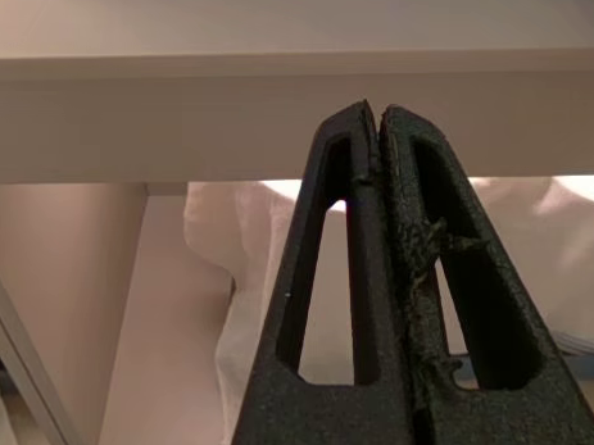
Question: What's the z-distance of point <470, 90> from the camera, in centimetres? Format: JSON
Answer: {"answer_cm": 42.9}

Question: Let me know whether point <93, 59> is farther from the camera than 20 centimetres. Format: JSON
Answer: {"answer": true}

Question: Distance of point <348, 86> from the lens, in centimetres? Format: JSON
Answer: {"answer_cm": 42.5}

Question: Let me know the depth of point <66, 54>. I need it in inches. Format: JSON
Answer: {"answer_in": 16.4}

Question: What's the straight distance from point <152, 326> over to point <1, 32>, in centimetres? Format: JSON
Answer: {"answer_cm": 50.8}

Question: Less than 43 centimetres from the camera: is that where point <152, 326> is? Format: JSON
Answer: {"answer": false}

